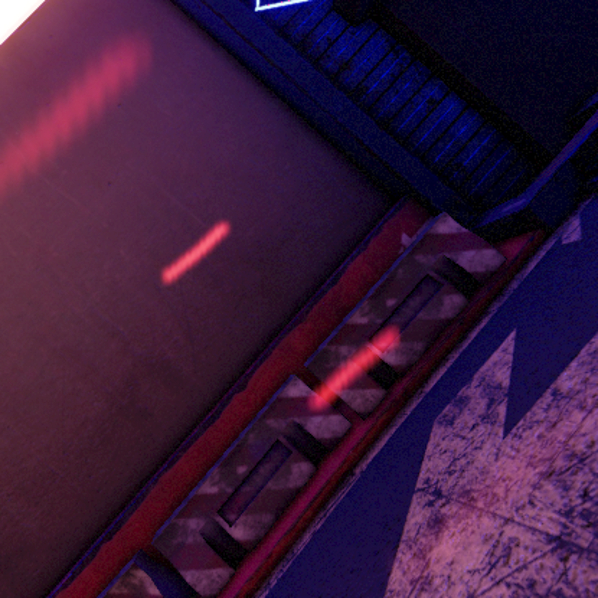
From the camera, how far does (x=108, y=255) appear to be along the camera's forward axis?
690cm

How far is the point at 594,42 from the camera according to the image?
6.99m

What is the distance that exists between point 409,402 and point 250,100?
5320 millimetres

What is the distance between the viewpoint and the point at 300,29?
6989mm

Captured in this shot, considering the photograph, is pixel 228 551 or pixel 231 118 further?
pixel 231 118

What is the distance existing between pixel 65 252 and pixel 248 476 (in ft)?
14.2

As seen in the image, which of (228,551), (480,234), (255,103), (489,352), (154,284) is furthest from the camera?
(255,103)

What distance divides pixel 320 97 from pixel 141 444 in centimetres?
570

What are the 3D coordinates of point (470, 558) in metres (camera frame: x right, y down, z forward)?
(0.96, 1.48, 2.71)

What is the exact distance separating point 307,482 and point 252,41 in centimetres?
606

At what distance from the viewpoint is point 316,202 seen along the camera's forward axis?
7.44 m

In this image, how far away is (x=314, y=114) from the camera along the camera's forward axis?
23.2ft

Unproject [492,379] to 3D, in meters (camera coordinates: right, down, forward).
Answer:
(1.61, 0.69, 4.04)

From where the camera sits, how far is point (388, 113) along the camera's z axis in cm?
705

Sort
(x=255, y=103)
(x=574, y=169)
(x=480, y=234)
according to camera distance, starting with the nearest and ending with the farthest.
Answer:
1. (x=574, y=169)
2. (x=480, y=234)
3. (x=255, y=103)

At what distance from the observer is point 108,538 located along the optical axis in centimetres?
582

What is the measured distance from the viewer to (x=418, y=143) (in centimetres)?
707

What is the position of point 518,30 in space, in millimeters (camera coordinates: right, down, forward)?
(3090, -3829, 6898)

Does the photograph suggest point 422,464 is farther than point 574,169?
No

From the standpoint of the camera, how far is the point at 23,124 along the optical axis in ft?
22.8

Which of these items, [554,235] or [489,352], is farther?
[554,235]

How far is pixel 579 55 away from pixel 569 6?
0.73m

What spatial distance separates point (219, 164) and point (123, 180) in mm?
1540
